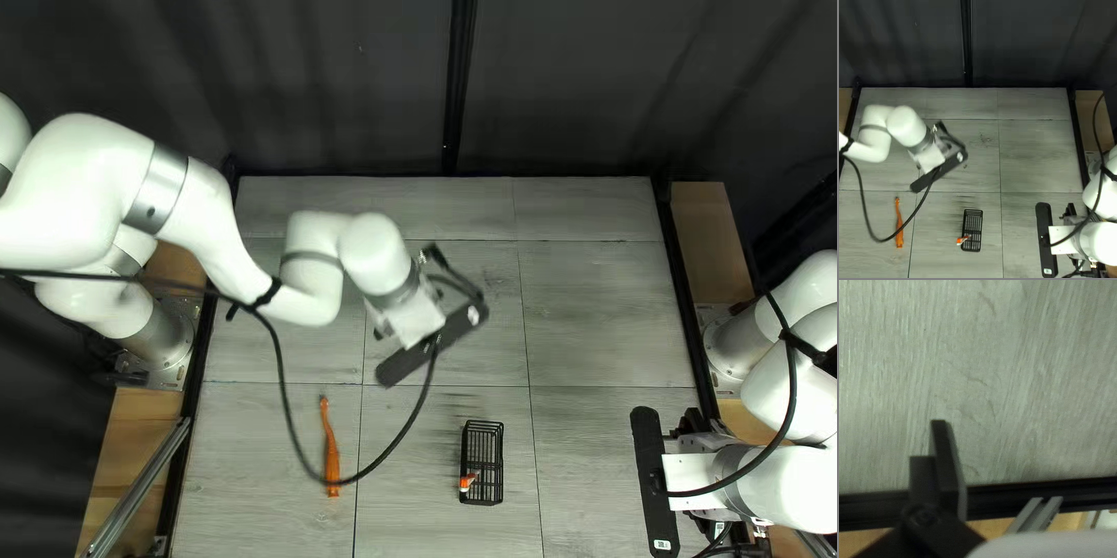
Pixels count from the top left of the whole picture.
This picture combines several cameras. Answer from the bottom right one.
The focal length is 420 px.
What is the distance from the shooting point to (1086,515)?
1.304 feet

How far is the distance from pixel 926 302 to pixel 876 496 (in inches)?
5.95

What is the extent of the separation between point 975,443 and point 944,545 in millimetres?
230

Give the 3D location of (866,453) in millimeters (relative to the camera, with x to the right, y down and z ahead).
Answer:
(-82, 26, 303)

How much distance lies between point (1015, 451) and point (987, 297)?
126 mm

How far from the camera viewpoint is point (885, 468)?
31.4cm

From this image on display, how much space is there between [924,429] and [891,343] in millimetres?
70

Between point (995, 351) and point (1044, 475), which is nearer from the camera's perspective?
point (995, 351)

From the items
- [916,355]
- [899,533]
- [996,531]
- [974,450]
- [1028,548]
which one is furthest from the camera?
[996,531]

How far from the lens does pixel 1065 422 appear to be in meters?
0.345

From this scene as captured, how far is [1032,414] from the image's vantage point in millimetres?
332

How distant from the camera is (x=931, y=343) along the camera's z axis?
0.909ft

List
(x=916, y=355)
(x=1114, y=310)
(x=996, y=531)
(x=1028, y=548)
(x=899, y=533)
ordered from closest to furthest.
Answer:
(x=1028, y=548), (x=899, y=533), (x=916, y=355), (x=1114, y=310), (x=996, y=531)

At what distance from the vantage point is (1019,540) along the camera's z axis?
0.276ft

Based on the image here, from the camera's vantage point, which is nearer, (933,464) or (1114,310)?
(933,464)

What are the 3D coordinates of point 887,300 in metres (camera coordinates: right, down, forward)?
(-0.055, -0.072, 0.254)

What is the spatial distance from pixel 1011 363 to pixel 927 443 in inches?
3.27

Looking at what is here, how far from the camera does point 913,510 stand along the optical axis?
0.356ft

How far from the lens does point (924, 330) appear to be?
0.271 m

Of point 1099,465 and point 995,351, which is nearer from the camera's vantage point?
point 995,351

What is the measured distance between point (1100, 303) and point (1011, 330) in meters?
0.062

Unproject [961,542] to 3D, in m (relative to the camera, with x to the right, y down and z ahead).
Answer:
(-0.004, 0.029, 0.098)

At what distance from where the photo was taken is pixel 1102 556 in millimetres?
83
